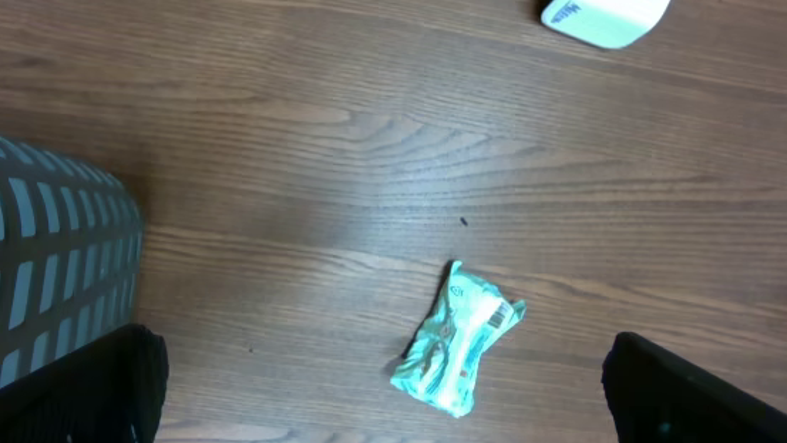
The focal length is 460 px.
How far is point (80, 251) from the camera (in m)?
0.242
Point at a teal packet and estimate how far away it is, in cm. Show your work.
Pixel: (474, 315)
Opposite edges: (425, 400), (491, 284)
Span in pixels = sqrt((491 - 425)^2 + (400 - 284)^2) = 133 px
Actual span: about 11.2 cm
Depth = focal length * actual span / span in pixels = 460 * 11.2 / 133 = 38.7 cm
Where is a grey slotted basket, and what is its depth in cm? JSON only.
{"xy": [60, 208], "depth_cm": 22.1}
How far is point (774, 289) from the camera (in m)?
0.468
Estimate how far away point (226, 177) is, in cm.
39.7
